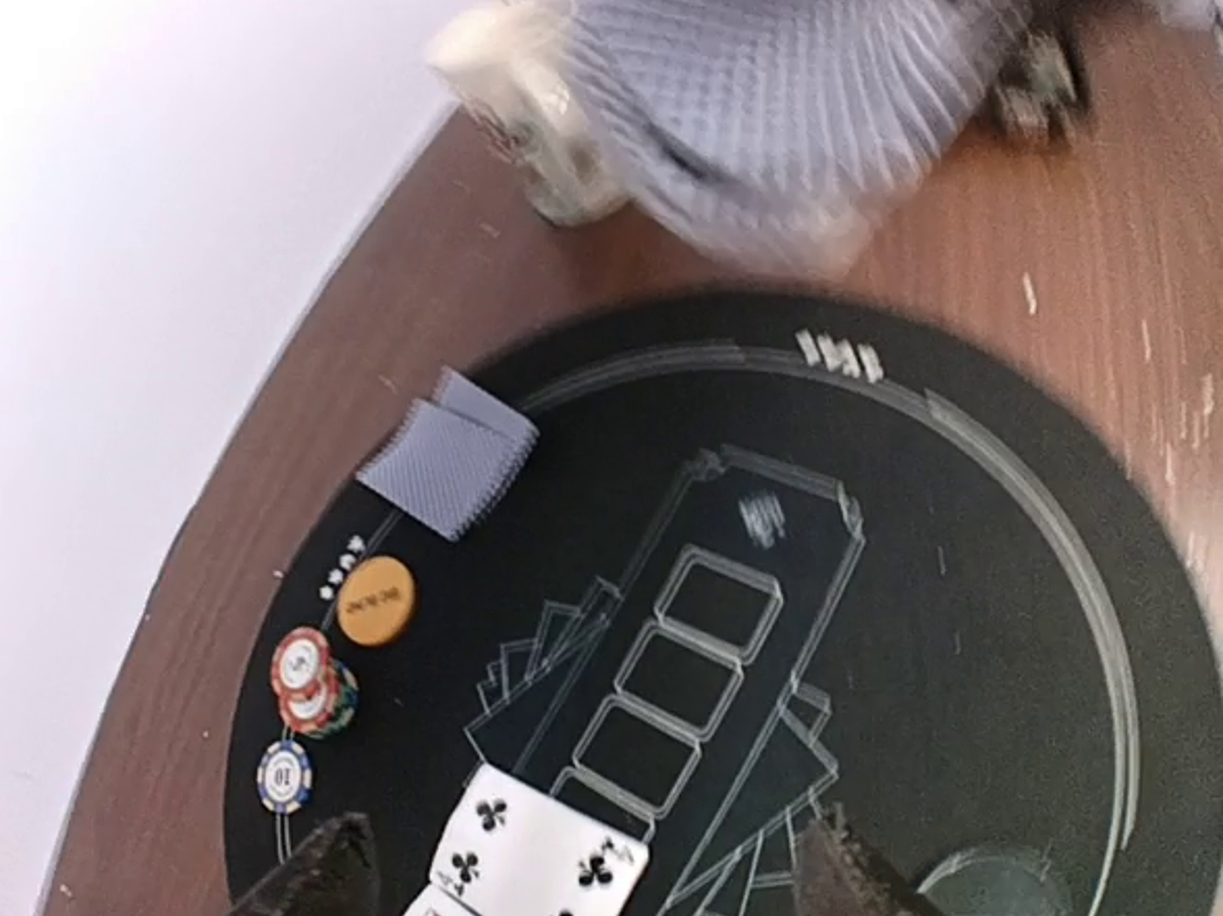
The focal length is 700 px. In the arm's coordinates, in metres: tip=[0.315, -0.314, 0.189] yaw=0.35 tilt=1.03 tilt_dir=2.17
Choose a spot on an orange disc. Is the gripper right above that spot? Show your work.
Orange disc: at (372, 601)
Where the gripper would land: (768, 867)
Offset right in the picture ≈ -0.190 m
Offset up in the picture ≈ 0.135 m
Picture right, in the arm's axes = (cos(yaw), sin(yaw)) = (cos(0.35), sin(0.35)) = (0.939, 0.343)
Picture up, in the arm's axes = (-sin(yaw), cos(yaw)) = (-0.343, 0.939)
Move = offset right × picture right + offset up × picture up = -0.190 × (0.939, 0.343) + 0.135 × (-0.343, 0.939) = (-0.225, 0.062) m
Target = tip + move = (0.315, -0.314) + (-0.225, 0.062) = (0.090, -0.252) m
Distance to move = √((-0.225)² + 0.062²) = 0.233 m
Lined up (within 0.02 m)? 0.233 ≥ 0.02, so no
